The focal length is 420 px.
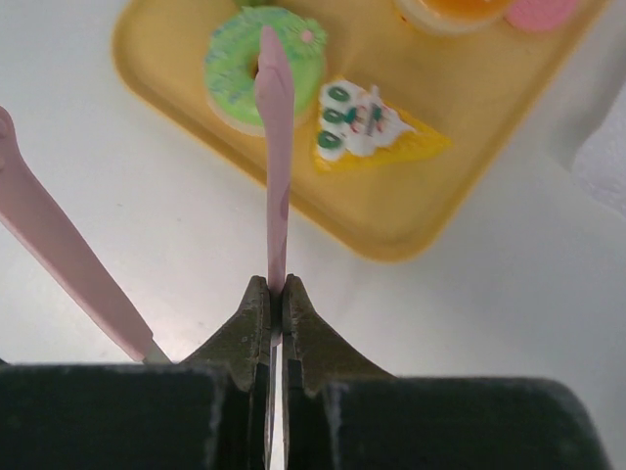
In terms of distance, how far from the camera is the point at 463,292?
0.260m

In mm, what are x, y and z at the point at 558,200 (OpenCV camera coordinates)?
(146, -21, 262)

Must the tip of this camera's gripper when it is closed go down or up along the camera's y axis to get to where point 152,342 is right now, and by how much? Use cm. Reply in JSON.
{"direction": "down", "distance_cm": 2.0}

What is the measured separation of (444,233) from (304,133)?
10.2 cm

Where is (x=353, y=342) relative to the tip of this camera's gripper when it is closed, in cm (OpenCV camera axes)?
(3.7, 4.8, 10.9)

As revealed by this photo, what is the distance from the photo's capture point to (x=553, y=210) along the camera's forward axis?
262 millimetres

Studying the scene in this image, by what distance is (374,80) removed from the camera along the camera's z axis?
9.90 inches

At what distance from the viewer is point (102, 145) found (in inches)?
9.68

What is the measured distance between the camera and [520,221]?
0.856 ft

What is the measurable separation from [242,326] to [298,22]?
0.585 ft

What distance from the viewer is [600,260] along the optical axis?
26.4 cm

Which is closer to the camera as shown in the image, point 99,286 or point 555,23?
point 99,286

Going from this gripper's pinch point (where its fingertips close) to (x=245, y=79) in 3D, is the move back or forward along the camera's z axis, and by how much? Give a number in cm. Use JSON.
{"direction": "forward", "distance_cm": 6.8}

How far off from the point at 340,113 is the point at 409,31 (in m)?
0.080

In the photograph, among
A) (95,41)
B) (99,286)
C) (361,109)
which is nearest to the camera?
(99,286)

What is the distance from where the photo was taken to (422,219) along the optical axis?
0.256 metres

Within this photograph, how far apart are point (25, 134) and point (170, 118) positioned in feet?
0.306

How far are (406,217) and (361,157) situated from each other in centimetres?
5.4

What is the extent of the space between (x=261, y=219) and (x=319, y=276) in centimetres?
4.9

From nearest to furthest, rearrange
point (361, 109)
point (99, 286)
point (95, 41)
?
point (99, 286), point (361, 109), point (95, 41)

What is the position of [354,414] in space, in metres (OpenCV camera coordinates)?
(0.003, 0.014, 0.032)

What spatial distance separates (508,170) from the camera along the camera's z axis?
0.851ft

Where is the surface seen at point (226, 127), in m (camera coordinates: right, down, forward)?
(-0.052, -0.064, 0.248)

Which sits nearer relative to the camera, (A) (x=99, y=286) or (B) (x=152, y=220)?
(A) (x=99, y=286)

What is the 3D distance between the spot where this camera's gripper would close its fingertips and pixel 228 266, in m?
0.111

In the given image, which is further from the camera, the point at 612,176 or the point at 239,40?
the point at 612,176

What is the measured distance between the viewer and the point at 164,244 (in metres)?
0.250
